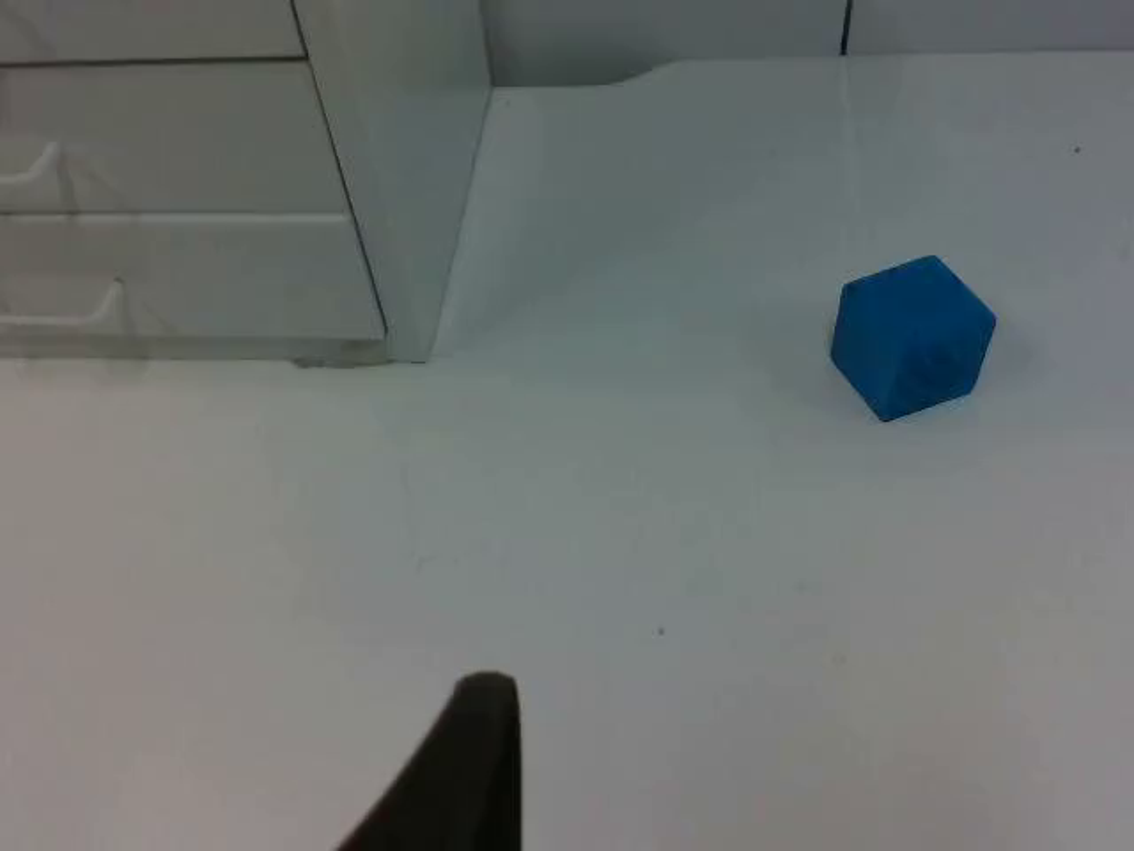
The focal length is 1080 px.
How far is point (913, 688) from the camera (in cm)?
42.6
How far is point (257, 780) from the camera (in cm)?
42.2
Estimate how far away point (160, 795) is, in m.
0.422
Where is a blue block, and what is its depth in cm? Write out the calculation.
Pixel: (913, 339)
Edge pixels: (832, 363), (990, 311)
Size in the image = sqrt((990 - 832)^2 + (363 - 311)^2) = 166 px
Real size ≈ 7.8 cm
Depth = focal length * real size / size in the image = 1080 * 7.8 / 166 = 50.7 cm
